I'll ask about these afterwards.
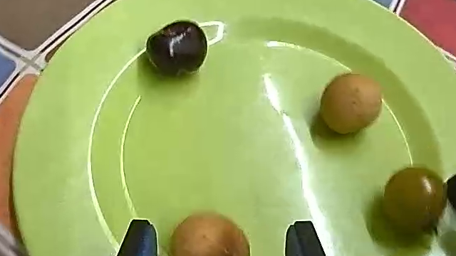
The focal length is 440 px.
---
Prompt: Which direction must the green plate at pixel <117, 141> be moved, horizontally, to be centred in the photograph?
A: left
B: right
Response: B

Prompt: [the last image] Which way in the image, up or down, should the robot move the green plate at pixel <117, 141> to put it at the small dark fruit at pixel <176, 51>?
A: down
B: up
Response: B

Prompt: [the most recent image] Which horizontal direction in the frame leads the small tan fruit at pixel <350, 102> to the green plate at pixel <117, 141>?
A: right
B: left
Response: B

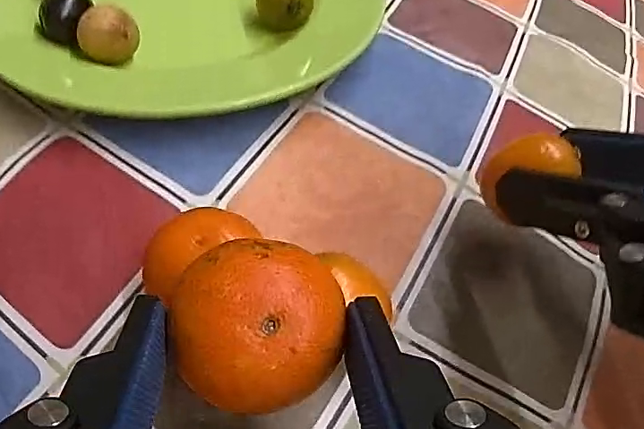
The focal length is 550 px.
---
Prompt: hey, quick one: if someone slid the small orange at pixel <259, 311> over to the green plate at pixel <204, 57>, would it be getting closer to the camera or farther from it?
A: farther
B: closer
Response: A

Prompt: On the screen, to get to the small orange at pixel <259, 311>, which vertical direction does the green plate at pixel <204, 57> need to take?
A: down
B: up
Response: A

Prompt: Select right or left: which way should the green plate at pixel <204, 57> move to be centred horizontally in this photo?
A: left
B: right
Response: B

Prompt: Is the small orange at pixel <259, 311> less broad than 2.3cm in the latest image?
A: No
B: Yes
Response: A

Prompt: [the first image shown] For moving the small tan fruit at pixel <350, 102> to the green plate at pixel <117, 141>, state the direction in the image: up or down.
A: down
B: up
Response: A

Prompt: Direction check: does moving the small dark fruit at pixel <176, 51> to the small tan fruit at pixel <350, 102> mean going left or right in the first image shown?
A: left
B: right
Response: B

